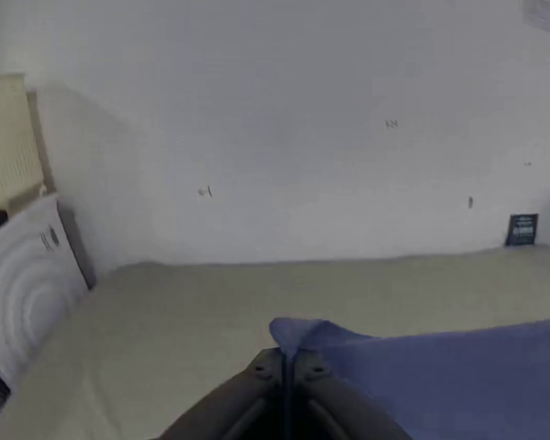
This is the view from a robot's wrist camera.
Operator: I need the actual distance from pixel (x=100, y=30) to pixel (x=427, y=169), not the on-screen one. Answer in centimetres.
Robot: About 125.0 cm.
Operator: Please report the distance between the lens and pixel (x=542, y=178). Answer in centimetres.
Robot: About 86.7 cm.
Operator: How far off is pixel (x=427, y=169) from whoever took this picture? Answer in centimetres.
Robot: About 91.6 cm.
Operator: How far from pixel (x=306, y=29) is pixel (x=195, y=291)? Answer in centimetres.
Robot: About 89.1 cm.
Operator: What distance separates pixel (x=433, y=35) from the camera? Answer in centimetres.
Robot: About 73.9 cm.
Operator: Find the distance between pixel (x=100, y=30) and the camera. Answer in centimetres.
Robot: About 79.4 cm.
